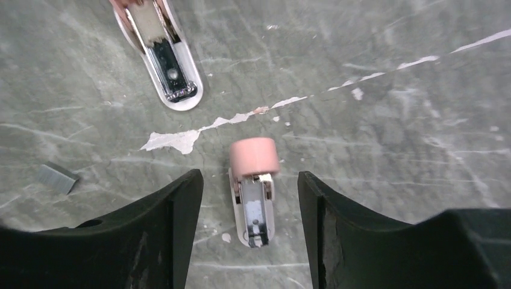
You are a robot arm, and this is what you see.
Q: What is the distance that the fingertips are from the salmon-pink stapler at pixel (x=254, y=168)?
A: About 3.9 cm from the salmon-pink stapler at pixel (x=254, y=168).
